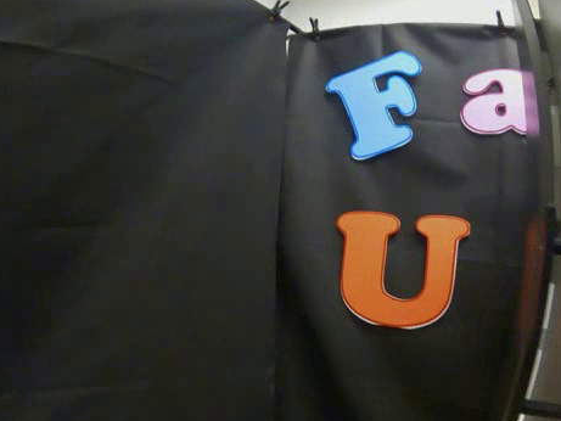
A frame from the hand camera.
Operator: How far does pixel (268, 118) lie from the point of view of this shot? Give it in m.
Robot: Somewhere near 0.966 m.
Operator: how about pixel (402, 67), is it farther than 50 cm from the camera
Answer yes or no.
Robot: Yes.
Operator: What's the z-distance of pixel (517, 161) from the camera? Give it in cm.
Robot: That's 77.9 cm.
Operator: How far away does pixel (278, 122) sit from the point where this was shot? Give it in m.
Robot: Close to 0.990 m.
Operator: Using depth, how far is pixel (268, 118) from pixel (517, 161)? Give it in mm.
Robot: 605 mm or so.
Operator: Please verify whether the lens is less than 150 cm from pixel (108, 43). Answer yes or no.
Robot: Yes.
